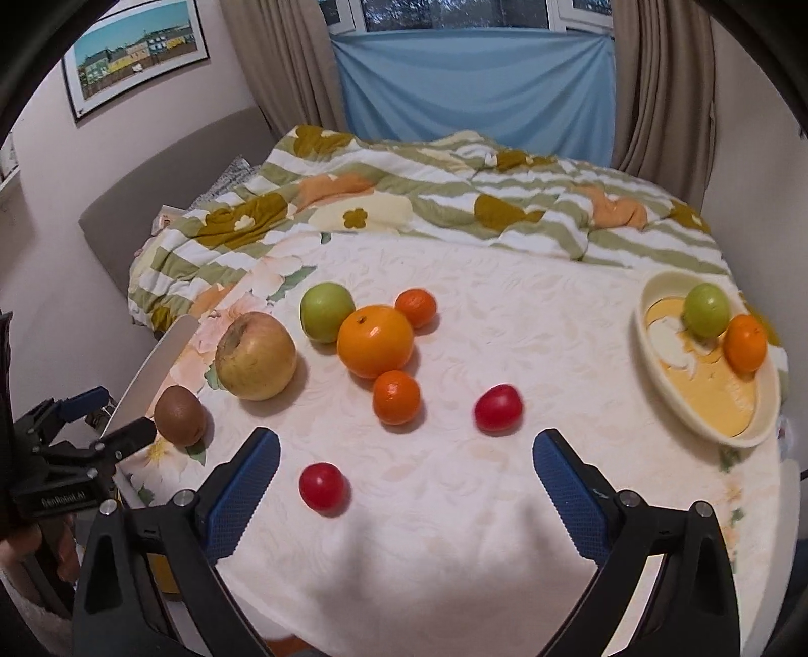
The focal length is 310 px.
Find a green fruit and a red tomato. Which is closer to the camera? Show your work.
Green fruit: pixel (326, 304), depth ≈ 24.8 cm
Red tomato: pixel (500, 407), depth ≈ 19.1 cm
Compare the depths: 19.1 < 24.8
Closer to the camera: red tomato
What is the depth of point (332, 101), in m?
1.112
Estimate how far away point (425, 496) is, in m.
0.184
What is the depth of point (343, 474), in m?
0.201
